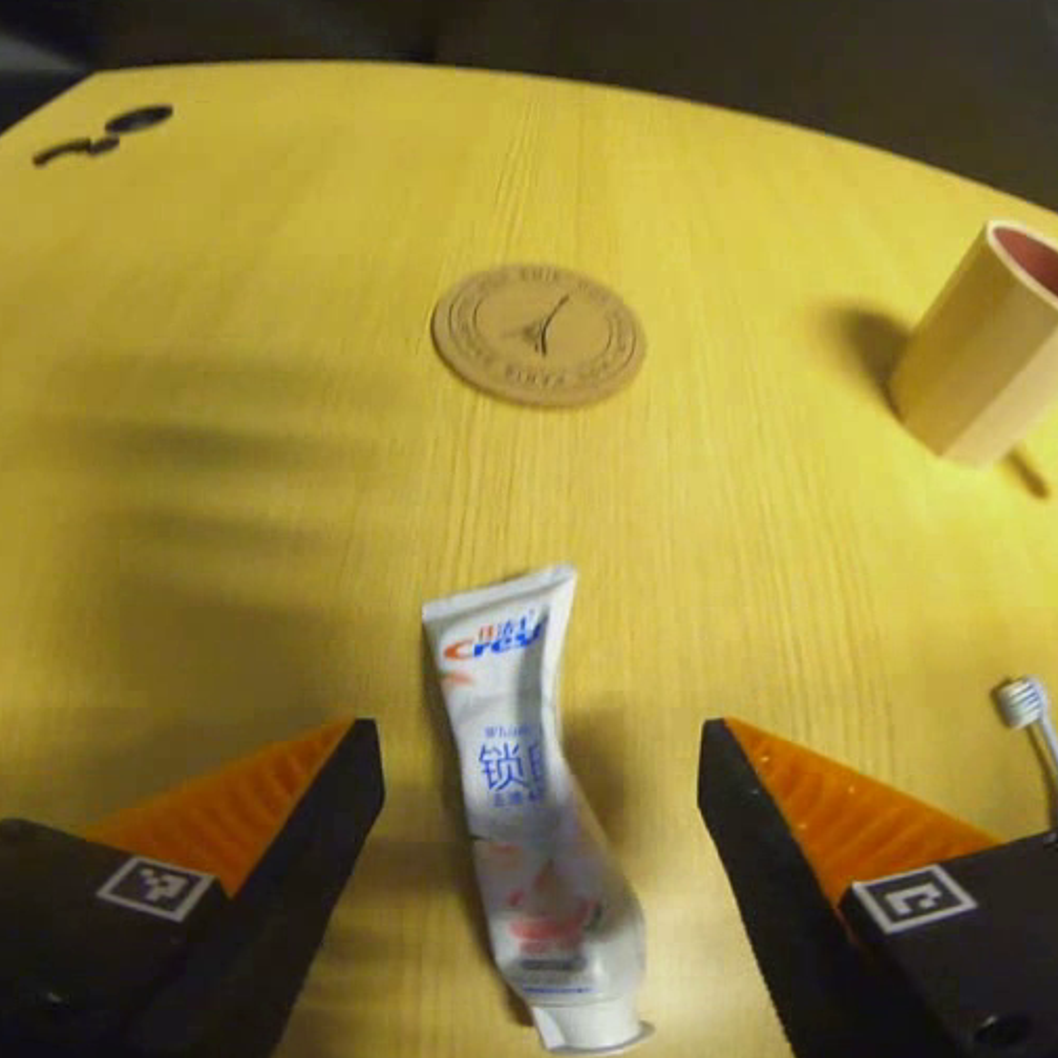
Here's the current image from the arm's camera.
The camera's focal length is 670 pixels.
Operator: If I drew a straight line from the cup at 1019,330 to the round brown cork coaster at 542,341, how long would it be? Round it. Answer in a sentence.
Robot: From the cup at 1019,330 to the round brown cork coaster at 542,341 it is 20 cm.
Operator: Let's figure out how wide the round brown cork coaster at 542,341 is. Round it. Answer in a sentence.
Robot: The real-world width of the round brown cork coaster at 542,341 is close to 9 cm.
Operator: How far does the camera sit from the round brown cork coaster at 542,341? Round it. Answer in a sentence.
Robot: Seen from the camera, the round brown cork coaster at 542,341 lies at a depth of 29 cm.
